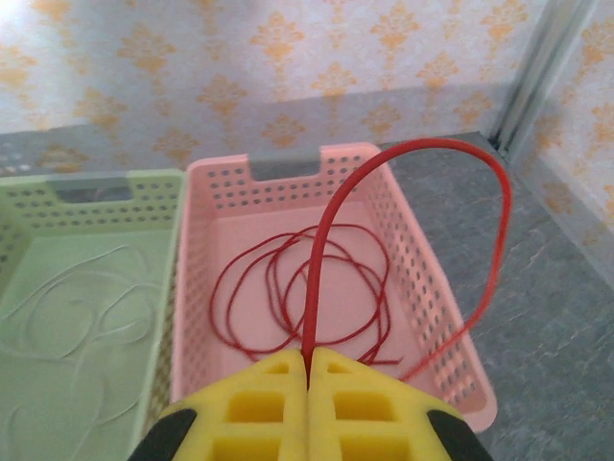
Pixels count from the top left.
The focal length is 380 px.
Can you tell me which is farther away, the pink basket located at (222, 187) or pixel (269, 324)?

the pink basket located at (222, 187)

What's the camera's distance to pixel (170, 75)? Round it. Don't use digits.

forty-three centimetres

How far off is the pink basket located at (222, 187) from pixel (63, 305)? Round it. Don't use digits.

twenty centimetres

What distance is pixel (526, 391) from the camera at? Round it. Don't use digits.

thirty-three centimetres

